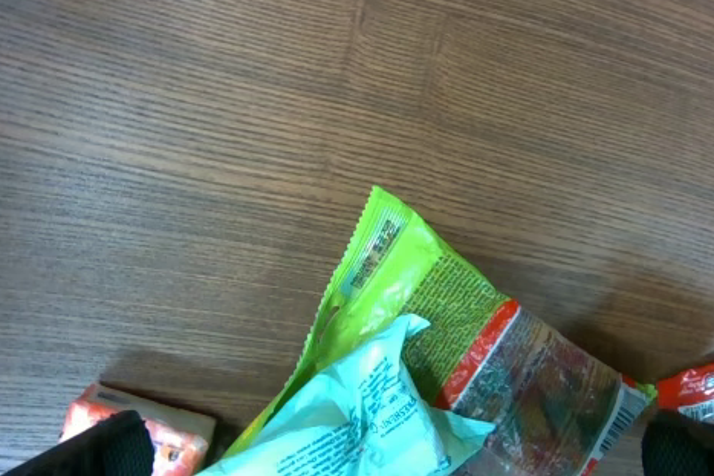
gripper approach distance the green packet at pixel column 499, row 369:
107mm
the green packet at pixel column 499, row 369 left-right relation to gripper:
Right
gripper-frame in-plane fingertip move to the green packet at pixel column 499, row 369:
Right: 45mm, then down: 68mm
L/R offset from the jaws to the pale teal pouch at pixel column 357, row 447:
Left: 15mm
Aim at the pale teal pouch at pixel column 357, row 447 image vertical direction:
Down
